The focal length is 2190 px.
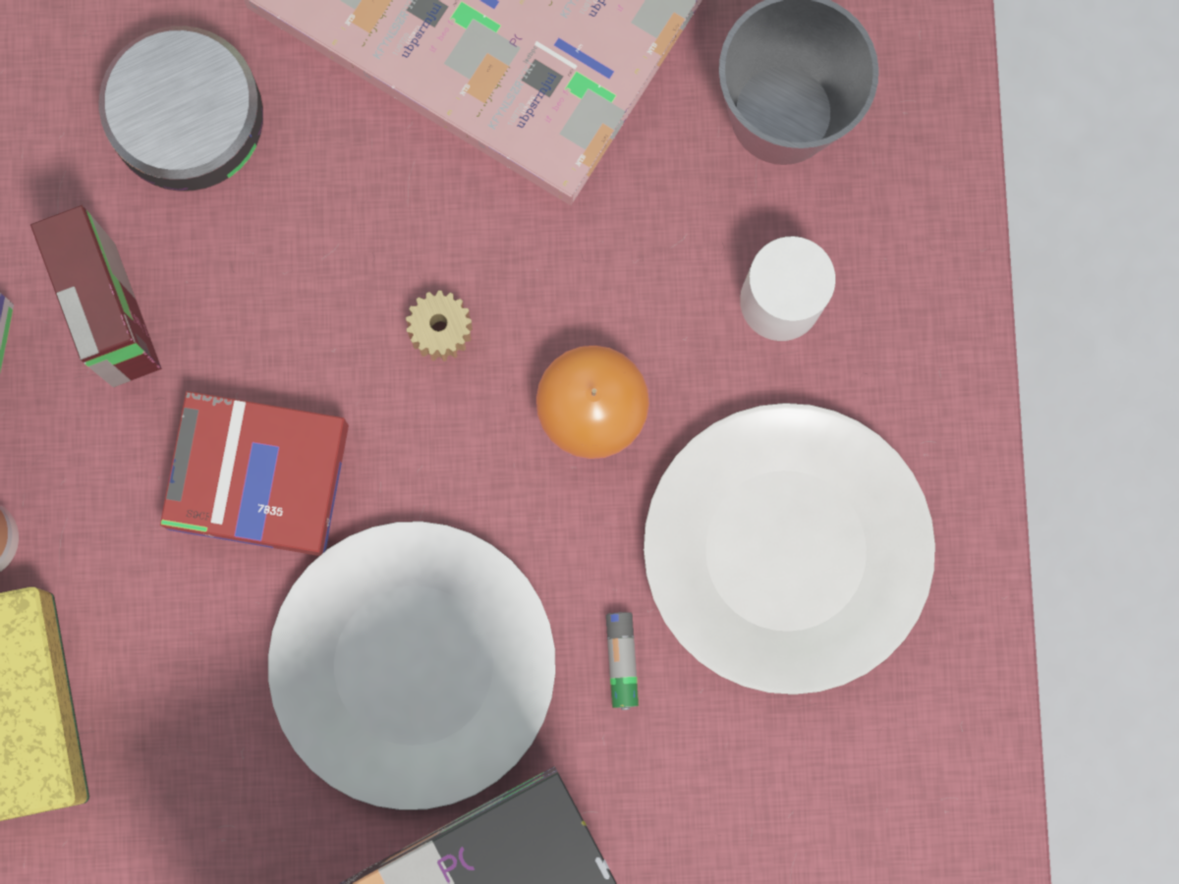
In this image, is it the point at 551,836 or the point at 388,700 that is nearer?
the point at 551,836

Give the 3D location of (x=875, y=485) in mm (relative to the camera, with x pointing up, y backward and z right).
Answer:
(-23, -1177, 154)

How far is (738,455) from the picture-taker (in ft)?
3.869

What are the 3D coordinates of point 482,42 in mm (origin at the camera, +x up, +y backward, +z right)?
(218, -1198, -58)

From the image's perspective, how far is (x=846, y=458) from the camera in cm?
117.9

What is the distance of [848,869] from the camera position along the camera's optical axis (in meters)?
1.162

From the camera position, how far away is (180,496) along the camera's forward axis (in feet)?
3.779

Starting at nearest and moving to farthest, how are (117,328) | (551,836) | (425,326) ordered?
(551,836) < (117,328) < (425,326)

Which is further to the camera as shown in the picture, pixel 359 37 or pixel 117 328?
pixel 359 37

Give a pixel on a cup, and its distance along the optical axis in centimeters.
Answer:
[796, 78], 121.6 centimeters

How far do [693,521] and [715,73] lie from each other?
0.252m

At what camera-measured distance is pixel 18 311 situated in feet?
3.915

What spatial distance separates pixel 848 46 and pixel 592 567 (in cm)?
30.9

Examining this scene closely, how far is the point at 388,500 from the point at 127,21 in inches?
12.02

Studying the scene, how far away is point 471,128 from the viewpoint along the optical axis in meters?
1.192

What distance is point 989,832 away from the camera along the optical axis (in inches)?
45.90

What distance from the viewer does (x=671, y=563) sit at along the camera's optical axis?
3.828 feet

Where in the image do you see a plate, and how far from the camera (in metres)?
(412, 665), 1.167 metres

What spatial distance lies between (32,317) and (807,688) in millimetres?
463
